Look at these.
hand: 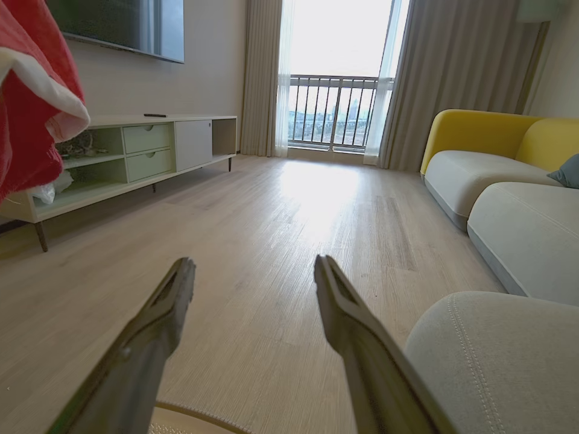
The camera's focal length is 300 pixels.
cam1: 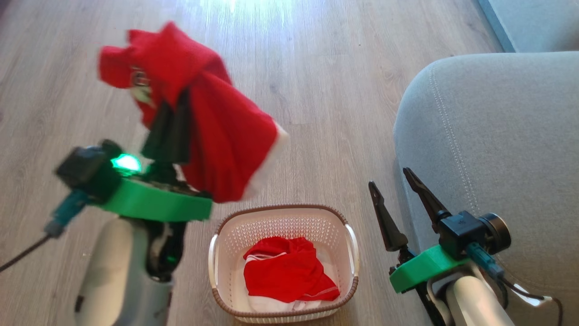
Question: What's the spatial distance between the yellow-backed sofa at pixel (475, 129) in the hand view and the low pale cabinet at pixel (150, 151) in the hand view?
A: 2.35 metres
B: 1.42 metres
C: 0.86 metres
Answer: A

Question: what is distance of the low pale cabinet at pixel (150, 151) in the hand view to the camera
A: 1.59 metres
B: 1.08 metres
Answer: A

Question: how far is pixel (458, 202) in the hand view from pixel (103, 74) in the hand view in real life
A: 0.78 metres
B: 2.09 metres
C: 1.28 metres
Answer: B

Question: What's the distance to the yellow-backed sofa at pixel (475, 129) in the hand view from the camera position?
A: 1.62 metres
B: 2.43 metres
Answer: B

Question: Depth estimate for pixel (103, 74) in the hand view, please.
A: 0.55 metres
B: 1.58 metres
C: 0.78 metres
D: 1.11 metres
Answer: B

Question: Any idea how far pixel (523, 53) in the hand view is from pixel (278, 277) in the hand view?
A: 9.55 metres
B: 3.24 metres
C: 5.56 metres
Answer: B

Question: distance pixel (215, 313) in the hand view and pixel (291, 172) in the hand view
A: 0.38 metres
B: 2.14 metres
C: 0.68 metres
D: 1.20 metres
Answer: B

